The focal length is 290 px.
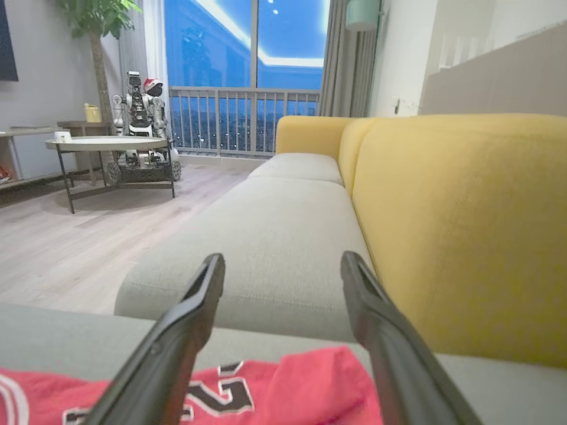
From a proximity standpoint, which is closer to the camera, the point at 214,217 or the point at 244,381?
the point at 244,381

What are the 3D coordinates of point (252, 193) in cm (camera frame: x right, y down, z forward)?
(-11.6, -7.0, 112.5)

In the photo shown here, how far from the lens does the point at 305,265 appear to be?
61.0cm

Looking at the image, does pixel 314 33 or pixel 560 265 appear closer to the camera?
pixel 560 265

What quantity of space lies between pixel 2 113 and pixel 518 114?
9.473 feet

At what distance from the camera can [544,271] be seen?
384 mm

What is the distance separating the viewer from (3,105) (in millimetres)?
1986

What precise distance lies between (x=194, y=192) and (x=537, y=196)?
2243mm

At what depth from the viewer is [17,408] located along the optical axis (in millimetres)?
245

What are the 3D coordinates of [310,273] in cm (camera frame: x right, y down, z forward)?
(5.6, 12.1, 58.8)

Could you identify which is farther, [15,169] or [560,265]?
[15,169]

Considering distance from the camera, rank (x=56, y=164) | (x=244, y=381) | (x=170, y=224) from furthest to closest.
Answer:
(x=56, y=164) > (x=170, y=224) > (x=244, y=381)

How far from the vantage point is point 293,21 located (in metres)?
2.993

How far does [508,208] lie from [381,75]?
7.883 feet

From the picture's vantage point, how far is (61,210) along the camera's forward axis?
6.124ft

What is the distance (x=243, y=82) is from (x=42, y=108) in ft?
6.238

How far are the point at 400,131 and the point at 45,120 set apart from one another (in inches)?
110.15

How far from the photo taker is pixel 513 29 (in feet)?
3.663

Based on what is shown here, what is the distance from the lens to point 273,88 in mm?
3214

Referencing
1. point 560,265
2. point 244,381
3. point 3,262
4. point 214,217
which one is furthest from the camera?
point 3,262

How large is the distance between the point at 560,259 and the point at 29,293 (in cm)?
146.5

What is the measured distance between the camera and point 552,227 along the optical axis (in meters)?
0.368

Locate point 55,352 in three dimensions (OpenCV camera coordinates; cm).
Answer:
(-27.6, 17.0, 34.2)
